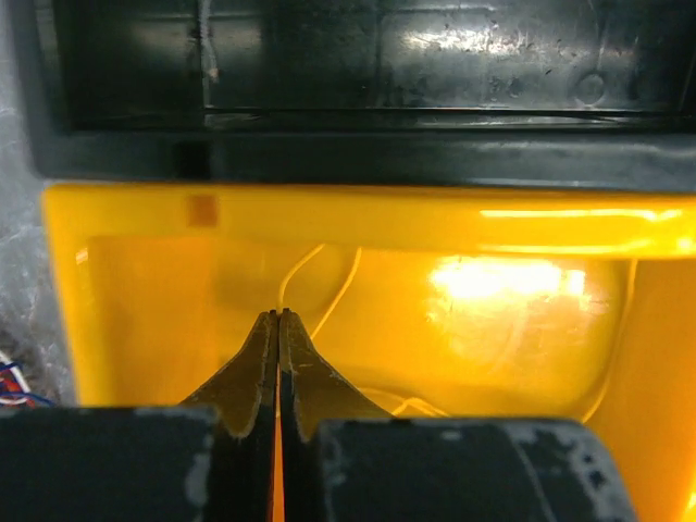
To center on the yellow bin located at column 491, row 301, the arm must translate right.
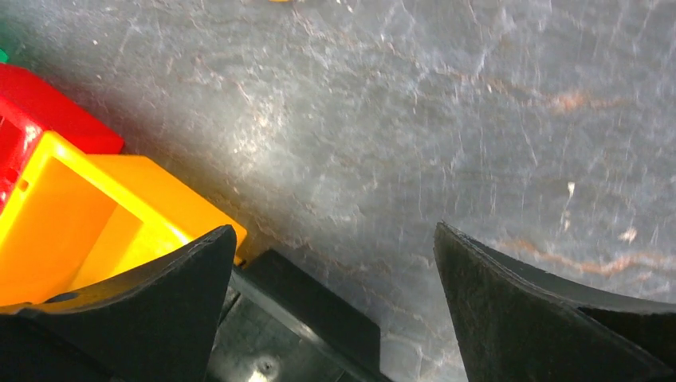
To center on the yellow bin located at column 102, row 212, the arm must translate left.
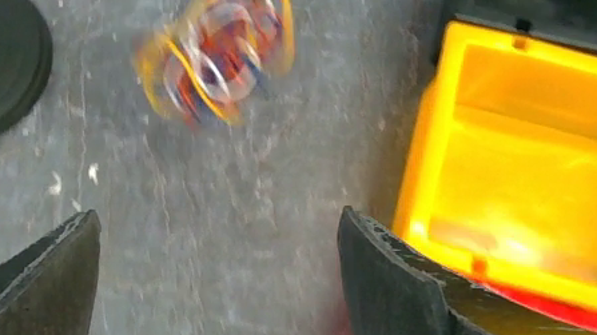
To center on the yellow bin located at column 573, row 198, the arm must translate right.
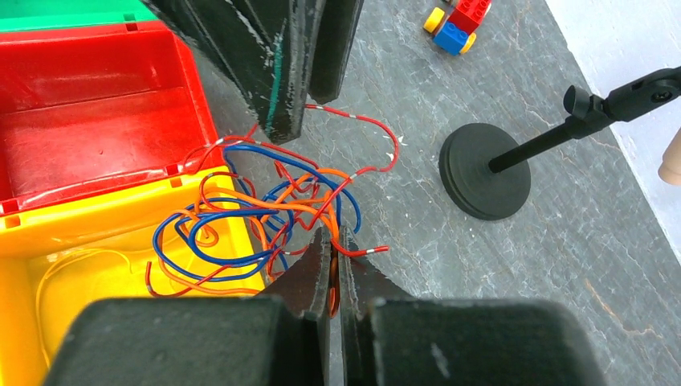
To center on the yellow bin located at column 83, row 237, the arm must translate left.
